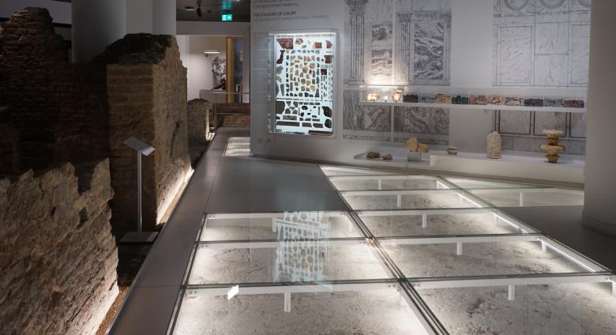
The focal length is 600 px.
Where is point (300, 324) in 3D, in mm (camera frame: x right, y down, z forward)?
(-49, 1022, 3912)

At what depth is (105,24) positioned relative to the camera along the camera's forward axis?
8.62 metres

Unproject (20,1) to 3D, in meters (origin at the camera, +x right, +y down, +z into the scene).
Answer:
(-8.47, -4.89, 17.66)

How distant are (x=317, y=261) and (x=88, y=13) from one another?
548 cm

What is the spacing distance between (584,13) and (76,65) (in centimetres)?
781

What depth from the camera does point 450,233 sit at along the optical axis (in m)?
6.37

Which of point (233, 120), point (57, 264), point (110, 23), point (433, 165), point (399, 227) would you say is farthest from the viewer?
point (233, 120)

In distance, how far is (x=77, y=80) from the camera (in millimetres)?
7703

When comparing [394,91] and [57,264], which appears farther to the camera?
[394,91]

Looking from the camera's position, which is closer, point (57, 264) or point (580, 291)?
point (57, 264)

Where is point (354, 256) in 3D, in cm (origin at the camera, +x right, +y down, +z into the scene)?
(42, 80, 539)

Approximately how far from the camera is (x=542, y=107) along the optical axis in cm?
964

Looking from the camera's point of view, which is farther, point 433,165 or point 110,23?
point 433,165

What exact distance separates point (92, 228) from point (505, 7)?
8338 millimetres

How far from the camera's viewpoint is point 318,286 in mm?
4574

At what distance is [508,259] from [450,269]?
0.69 metres

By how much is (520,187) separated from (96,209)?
6772 millimetres

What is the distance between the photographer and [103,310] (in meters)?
4.34

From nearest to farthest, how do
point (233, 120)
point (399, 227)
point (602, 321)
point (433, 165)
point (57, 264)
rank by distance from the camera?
point (57, 264), point (602, 321), point (399, 227), point (433, 165), point (233, 120)

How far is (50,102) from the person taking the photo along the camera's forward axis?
776 centimetres

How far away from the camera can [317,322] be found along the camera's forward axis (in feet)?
12.9

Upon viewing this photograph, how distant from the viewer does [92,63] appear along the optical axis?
25.4ft

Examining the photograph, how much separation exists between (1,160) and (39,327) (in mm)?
4391
